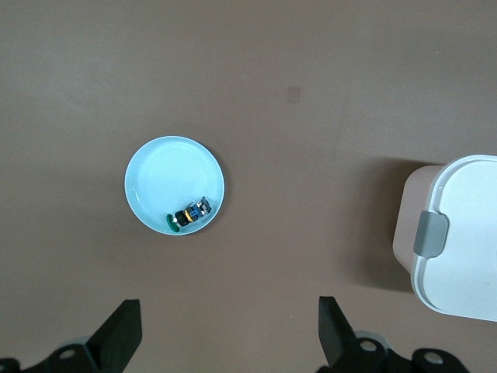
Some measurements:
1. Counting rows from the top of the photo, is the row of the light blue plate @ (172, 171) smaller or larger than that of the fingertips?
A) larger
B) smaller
B
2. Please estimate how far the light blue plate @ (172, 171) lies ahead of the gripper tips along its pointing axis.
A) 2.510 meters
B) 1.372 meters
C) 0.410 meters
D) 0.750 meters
C
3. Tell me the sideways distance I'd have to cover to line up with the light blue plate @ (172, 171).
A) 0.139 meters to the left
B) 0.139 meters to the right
A
